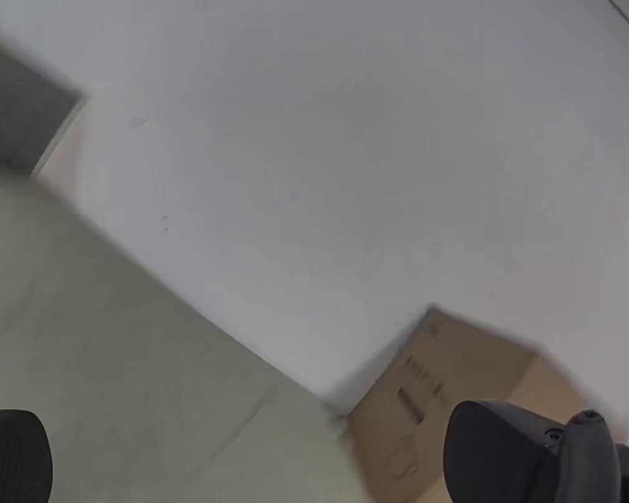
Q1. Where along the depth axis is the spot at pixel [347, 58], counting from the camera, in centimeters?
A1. 120.9 centimeters

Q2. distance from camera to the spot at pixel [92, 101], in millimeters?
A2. 1125 millimeters

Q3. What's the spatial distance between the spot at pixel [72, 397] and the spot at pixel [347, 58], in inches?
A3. 52.2 inches

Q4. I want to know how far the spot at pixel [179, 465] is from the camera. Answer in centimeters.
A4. 43.4 centimeters

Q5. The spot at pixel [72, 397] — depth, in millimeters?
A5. 392 millimeters

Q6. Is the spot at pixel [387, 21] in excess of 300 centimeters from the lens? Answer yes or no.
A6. No

